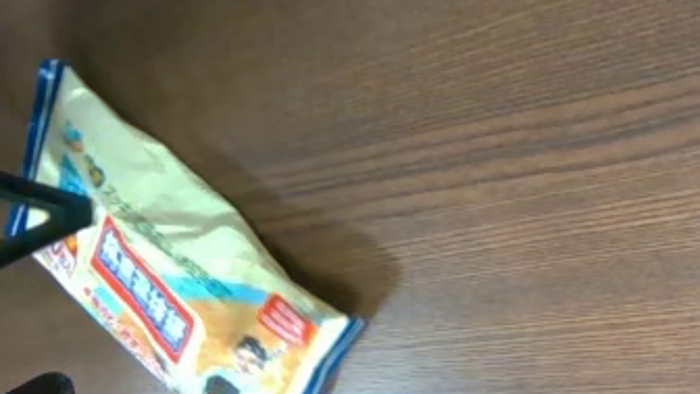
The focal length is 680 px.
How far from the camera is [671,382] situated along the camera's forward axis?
28.2 cm

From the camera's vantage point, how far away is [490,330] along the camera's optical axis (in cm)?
31.9

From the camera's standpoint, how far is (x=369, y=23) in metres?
0.307

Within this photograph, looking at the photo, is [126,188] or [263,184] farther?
[126,188]

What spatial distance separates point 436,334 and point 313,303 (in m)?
0.066

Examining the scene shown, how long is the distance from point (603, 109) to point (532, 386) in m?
0.135

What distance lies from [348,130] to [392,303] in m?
0.090

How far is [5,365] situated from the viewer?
1.749 feet

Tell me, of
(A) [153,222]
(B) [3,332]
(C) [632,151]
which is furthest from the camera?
(B) [3,332]

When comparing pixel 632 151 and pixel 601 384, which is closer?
pixel 632 151

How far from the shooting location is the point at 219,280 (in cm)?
37.7

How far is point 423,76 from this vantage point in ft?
0.987

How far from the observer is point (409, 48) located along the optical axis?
0.301 meters

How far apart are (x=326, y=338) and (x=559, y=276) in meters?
0.125

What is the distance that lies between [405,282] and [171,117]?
160 mm

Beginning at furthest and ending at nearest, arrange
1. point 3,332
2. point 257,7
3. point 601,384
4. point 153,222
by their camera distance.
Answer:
point 3,332 > point 153,222 > point 257,7 > point 601,384

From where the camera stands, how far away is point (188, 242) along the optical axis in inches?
15.11

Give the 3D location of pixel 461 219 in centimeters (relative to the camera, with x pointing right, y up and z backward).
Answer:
(5.2, -1.0, -31.1)

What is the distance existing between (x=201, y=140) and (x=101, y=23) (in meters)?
0.091

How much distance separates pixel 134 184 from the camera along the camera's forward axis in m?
0.395

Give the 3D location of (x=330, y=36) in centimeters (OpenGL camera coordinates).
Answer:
(-0.9, 7.6, -32.0)

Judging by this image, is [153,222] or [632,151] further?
[153,222]

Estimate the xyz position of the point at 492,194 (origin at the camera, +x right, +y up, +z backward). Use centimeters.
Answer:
(6.5, 0.1, -30.0)
